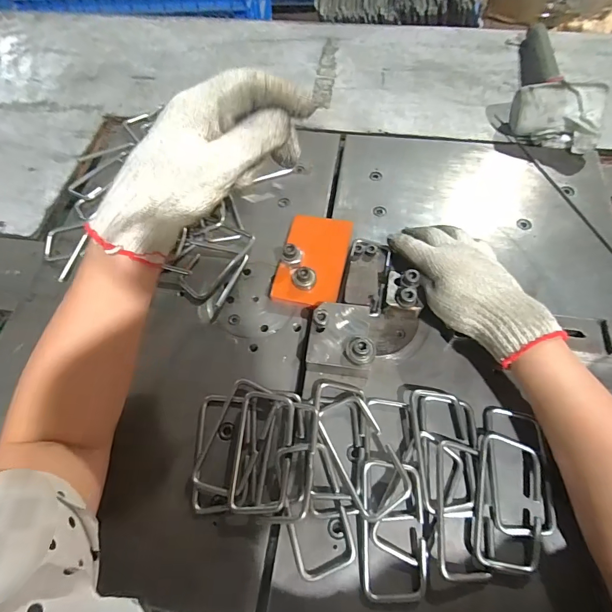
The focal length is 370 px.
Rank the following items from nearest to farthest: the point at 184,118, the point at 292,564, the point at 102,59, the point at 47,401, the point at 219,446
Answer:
the point at 184,118 < the point at 47,401 < the point at 292,564 < the point at 219,446 < the point at 102,59

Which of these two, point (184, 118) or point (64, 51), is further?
point (64, 51)

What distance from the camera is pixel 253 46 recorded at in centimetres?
68.9

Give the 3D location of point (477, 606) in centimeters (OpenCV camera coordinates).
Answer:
(13.5, 23.6, 29.0)

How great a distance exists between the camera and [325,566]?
12.28 inches

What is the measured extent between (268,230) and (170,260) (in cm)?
13.0

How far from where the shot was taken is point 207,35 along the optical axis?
27.91 inches

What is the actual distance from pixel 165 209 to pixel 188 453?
235 millimetres

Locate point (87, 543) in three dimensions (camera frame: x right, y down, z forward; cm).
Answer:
(-15.7, 17.1, 26.5)

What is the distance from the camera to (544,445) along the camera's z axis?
33.5cm

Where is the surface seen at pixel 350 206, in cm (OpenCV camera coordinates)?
(6.0, -13.4, 49.8)

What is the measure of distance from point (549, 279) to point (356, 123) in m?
0.359

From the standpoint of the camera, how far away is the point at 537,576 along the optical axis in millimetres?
302

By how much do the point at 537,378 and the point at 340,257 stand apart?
238 mm

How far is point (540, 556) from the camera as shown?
311mm

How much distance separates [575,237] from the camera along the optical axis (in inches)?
17.90

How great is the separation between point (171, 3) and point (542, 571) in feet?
5.594

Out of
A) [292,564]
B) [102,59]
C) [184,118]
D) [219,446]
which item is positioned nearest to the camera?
[184,118]

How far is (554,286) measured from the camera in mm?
431

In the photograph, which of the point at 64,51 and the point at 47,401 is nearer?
the point at 47,401

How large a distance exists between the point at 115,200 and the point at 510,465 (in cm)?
39.6

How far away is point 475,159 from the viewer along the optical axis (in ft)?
1.728
